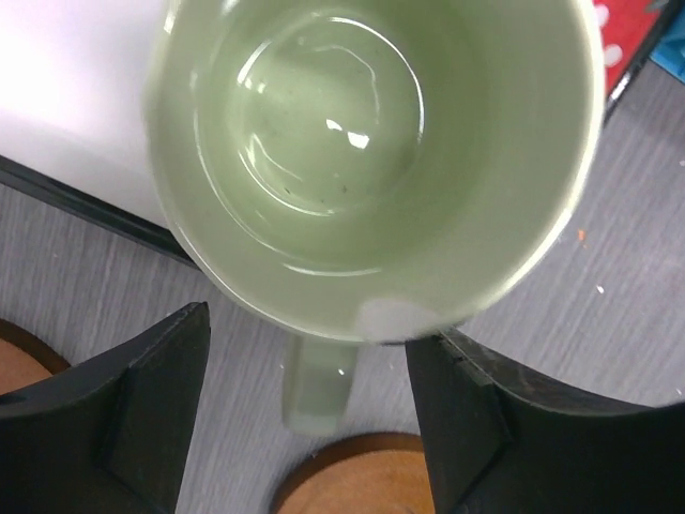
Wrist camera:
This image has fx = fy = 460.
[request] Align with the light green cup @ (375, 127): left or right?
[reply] For the light green cup, it's right.
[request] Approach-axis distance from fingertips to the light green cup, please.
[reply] Something like 4.8 cm.
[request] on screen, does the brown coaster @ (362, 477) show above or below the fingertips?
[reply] The brown coaster @ (362, 477) appears below the fingertips in the camera image.
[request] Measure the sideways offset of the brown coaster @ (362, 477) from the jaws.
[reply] It comes to 2.5 cm to the right.
